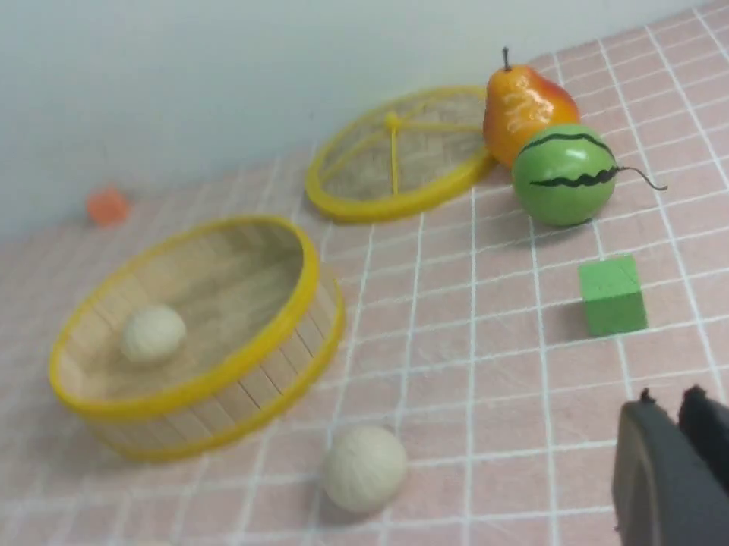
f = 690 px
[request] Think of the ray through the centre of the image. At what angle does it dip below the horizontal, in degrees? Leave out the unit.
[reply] 36
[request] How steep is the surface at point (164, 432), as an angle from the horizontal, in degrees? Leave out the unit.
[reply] 89
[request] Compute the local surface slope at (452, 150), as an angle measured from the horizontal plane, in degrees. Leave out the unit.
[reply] 12
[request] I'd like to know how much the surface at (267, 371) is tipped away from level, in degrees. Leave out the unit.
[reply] 87
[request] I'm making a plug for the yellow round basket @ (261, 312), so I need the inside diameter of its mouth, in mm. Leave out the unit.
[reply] 205
